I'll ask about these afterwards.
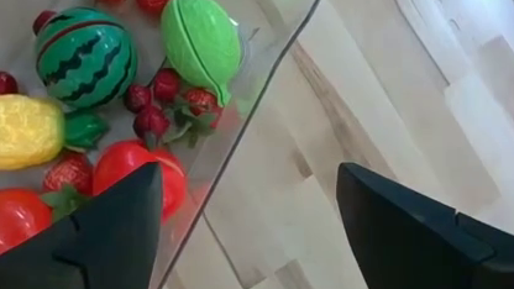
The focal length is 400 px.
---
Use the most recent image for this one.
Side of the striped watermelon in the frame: left.
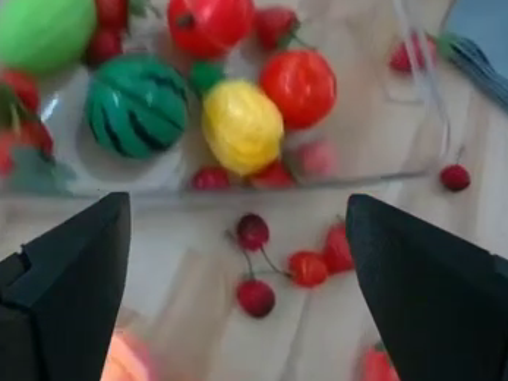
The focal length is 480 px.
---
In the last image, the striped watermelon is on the left.
